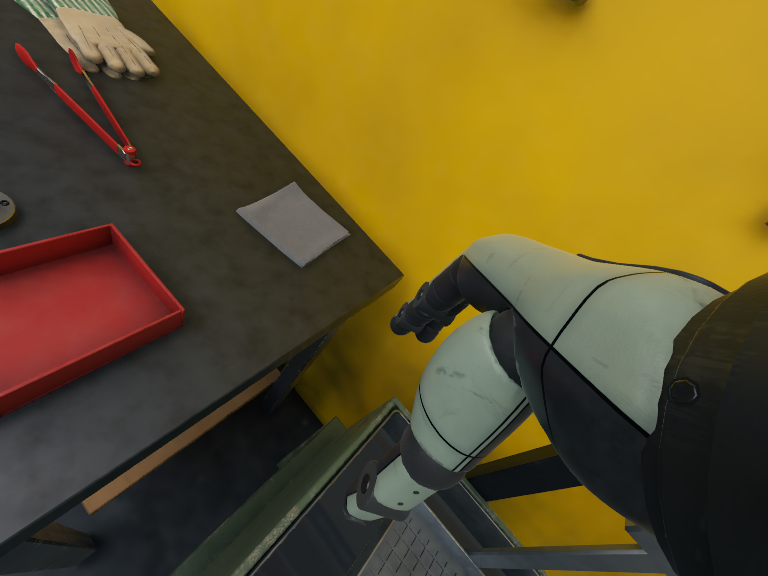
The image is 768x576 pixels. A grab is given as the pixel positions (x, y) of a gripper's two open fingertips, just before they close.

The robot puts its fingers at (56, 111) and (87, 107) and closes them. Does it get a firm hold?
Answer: Yes

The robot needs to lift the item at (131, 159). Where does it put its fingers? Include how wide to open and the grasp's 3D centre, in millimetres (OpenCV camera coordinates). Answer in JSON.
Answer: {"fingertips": [[76, 130], [88, 109]], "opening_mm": 61, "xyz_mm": [-473, -264, 525]}

